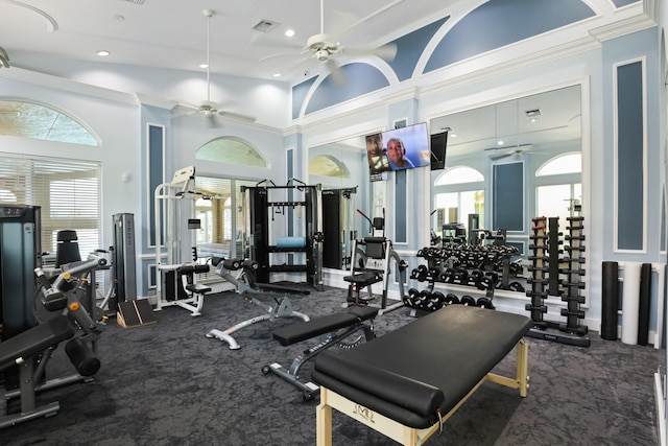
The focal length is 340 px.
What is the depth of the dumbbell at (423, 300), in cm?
433.2
